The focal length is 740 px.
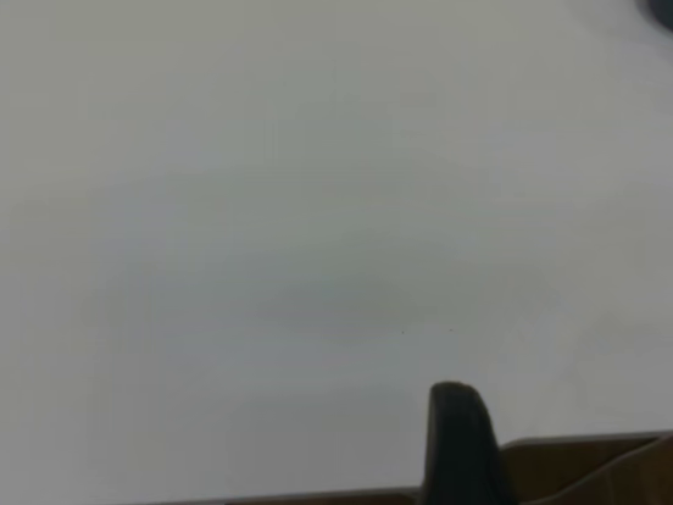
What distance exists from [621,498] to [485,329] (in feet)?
3.012

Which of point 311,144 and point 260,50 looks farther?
point 260,50

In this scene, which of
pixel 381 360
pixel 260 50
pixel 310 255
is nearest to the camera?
pixel 381 360

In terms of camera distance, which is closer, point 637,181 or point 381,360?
point 381,360

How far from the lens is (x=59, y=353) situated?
1.586ft

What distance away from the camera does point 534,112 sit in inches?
21.90

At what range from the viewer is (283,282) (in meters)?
0.500

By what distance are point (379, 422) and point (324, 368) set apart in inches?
1.90

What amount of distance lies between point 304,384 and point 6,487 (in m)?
0.187

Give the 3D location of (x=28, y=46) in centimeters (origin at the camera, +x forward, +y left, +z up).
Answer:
(60.4, 24.6, 16.4)

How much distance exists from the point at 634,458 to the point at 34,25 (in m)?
1.125

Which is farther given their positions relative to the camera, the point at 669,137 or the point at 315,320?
the point at 669,137

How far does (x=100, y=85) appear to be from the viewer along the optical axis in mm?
583

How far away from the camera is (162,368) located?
47.6 centimetres

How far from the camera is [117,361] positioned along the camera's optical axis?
0.479 metres

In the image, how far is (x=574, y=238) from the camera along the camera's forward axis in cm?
50.7

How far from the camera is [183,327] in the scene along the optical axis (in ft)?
1.601

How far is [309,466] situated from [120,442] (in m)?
0.117

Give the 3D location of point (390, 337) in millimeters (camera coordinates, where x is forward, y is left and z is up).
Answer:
(479, -35, -55)

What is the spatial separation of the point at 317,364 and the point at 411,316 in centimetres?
6.9

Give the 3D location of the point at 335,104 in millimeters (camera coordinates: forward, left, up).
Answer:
(567, 0, 112)

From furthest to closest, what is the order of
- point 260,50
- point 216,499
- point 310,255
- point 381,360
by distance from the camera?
point 260,50
point 310,255
point 381,360
point 216,499

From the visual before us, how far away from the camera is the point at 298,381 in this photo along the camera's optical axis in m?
0.468
